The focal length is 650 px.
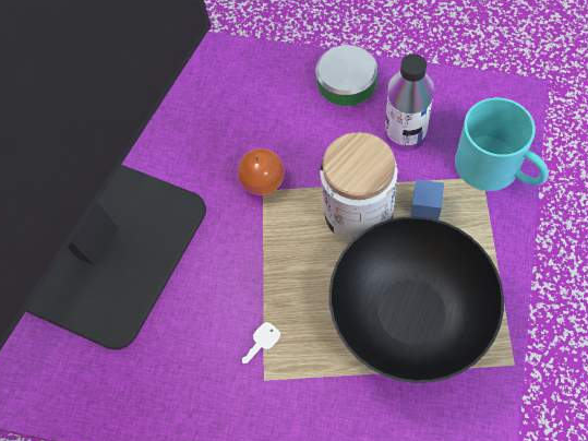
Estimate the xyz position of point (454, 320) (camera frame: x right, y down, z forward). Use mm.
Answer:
(188, 117, 755)

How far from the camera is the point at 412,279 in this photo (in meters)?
0.78

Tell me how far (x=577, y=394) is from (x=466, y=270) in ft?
2.40

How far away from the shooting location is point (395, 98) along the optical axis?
779mm

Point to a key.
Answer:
[263, 340]

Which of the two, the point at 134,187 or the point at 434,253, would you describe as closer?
the point at 434,253

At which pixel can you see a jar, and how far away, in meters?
[358, 183], 0.704 meters

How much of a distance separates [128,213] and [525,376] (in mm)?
906

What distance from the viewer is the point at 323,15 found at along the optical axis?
1.79 m

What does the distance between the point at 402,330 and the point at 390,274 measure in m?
0.07

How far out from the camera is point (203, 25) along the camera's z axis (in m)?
0.84

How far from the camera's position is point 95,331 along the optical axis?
0.79 meters

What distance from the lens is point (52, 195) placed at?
68.0cm

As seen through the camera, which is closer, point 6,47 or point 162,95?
point 6,47

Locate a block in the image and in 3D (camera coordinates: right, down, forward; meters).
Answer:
(428, 199), at (0.165, -0.026, 0.793)

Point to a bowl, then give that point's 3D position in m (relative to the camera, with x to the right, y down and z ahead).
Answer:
(416, 299), at (0.147, 0.095, 0.773)

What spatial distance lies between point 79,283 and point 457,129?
527mm

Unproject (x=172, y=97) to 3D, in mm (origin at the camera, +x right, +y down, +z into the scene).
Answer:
(-170, -174, 938)

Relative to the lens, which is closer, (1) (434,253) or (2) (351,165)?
(2) (351,165)

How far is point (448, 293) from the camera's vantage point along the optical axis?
30.32 inches

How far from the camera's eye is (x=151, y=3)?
0.72 metres
